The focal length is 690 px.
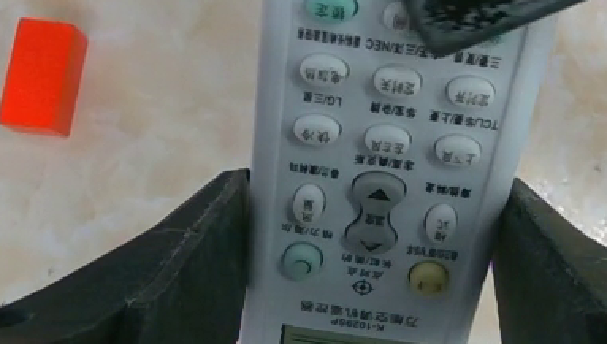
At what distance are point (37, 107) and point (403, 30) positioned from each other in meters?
0.25

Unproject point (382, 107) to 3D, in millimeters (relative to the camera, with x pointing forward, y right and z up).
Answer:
(118, 14, 11)

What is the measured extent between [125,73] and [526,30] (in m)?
0.27

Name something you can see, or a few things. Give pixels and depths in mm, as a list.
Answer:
- remote control (382, 138): 121 mm

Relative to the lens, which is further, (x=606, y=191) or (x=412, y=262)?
(x=606, y=191)

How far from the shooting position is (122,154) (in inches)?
13.40

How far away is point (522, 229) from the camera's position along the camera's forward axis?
11.5 cm

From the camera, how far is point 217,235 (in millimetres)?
117

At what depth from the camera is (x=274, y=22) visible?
4.45 inches

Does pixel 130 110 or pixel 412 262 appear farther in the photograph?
pixel 130 110

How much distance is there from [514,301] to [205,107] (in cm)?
24.5

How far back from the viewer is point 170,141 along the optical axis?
0.34 meters

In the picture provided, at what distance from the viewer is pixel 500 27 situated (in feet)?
0.31

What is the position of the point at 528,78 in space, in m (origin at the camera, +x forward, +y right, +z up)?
(0.112, 0.038, 0.016)

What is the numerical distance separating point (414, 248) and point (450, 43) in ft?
0.15

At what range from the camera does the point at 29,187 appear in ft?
1.11

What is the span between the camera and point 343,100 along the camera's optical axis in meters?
0.12

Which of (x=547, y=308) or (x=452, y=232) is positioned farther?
(x=452, y=232)
